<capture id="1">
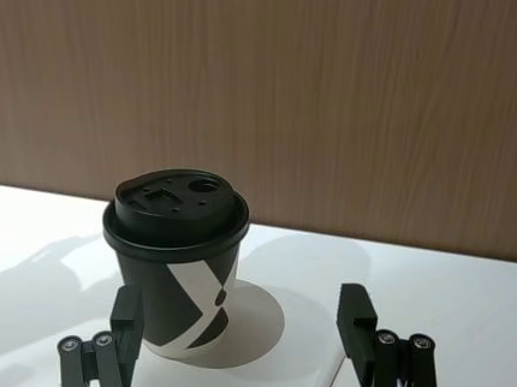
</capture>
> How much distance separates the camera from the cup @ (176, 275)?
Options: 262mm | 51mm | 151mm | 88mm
262mm
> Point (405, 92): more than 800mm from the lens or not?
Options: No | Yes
No
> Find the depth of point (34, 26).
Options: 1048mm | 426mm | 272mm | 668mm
426mm
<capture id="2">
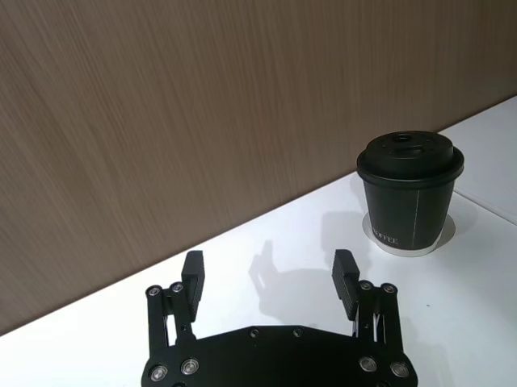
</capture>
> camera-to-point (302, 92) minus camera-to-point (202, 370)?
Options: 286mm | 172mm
286mm
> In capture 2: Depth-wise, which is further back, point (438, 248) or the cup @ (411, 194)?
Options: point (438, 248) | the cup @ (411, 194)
point (438, 248)
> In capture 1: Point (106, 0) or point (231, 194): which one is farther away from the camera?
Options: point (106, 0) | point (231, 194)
point (106, 0)
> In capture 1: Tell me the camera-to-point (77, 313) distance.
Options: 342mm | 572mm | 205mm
342mm
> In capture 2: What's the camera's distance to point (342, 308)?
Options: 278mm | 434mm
278mm
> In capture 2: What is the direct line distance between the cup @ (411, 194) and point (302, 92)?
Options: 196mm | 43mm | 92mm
196mm
